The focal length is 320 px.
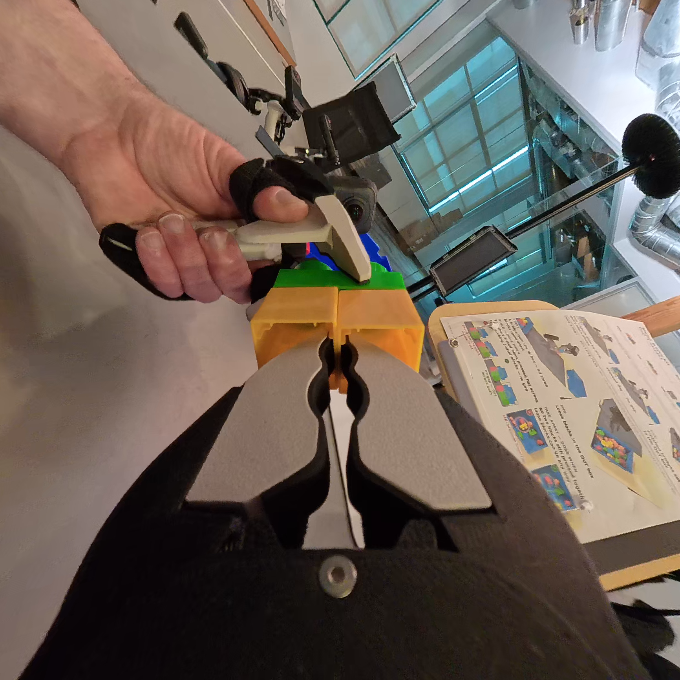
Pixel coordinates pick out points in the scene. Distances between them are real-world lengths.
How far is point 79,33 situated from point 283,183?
0.145 meters

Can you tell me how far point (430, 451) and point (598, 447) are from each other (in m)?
0.414

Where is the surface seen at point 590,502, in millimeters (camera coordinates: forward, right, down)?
(322, 260, 170)

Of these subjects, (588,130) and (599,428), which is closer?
(599,428)

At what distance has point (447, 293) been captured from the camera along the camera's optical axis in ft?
4.510

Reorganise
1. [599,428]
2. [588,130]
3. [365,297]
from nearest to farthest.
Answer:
[365,297] < [599,428] < [588,130]

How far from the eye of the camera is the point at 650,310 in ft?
7.295

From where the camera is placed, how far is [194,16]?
2.898 ft

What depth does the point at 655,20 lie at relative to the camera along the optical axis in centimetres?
248.3

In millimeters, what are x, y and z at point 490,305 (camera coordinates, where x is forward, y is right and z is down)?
(466, 220, -49)

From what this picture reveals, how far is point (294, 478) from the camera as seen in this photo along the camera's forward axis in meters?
0.068

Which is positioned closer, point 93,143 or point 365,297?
point 365,297

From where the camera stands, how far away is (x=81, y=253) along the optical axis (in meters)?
0.238

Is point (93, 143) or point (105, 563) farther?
point (93, 143)

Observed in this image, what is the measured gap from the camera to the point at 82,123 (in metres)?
0.188

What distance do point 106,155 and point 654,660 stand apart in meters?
4.459

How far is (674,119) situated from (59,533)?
151.53 inches

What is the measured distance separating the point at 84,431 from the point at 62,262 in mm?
122

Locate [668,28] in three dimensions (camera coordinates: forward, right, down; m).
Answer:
(2.384, 2.344, -2.212)

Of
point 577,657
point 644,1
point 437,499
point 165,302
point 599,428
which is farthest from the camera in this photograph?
point 644,1

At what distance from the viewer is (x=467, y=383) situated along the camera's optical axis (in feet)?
1.184

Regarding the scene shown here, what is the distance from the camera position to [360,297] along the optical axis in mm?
142

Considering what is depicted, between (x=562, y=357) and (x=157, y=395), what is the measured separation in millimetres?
480
